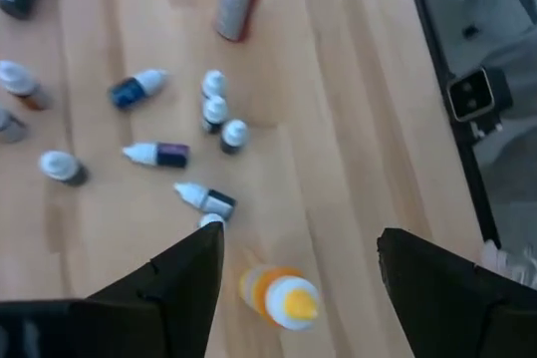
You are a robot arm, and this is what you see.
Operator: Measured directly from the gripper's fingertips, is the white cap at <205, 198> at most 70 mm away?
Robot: No.
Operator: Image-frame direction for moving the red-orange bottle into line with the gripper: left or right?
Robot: right
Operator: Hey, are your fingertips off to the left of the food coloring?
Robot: No.
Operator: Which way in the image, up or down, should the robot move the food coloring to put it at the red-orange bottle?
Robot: up
